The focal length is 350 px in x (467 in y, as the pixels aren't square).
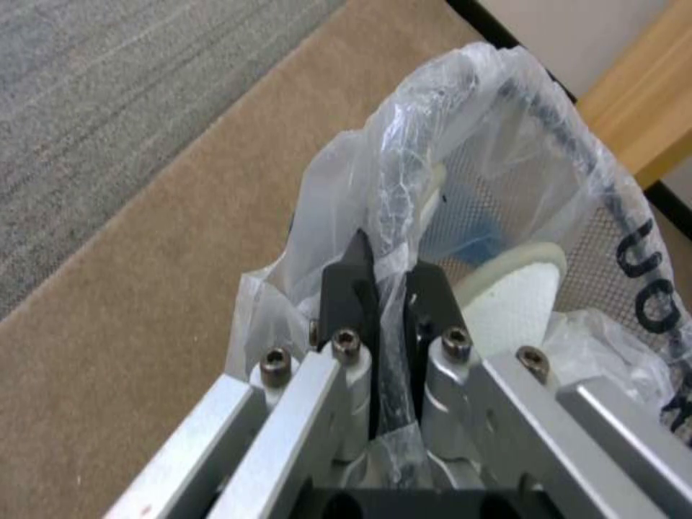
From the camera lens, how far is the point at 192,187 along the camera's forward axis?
514 millimetres

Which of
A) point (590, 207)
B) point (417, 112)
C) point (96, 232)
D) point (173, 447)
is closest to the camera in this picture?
point (173, 447)

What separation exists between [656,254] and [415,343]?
18.4 cm

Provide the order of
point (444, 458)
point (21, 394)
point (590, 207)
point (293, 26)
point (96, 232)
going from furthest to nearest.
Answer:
point (293, 26) → point (96, 232) → point (21, 394) → point (590, 207) → point (444, 458)

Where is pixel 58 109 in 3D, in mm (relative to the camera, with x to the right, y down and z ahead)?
(-397, -156, 482)

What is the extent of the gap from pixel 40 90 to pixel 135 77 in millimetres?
121

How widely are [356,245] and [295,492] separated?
77 mm

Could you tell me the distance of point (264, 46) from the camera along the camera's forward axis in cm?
68.0

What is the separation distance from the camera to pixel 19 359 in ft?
1.187

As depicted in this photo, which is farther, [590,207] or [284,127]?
[284,127]

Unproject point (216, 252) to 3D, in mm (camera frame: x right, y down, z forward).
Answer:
(-180, -8, 489)

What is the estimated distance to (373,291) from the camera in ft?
0.366

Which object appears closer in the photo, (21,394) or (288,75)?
(21,394)

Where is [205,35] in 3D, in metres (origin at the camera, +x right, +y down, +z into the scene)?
(-0.254, -0.305, 0.635)

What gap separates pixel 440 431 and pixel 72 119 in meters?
0.591

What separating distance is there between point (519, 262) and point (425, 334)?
0.364ft

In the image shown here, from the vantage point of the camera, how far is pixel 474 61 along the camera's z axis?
14.0 centimetres

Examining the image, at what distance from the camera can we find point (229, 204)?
1.725 feet

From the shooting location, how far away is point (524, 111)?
0.169m

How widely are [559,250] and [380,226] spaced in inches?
5.05

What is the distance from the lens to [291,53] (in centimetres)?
70.2

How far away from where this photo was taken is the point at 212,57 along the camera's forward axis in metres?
0.621

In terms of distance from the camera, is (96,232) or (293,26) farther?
(293,26)
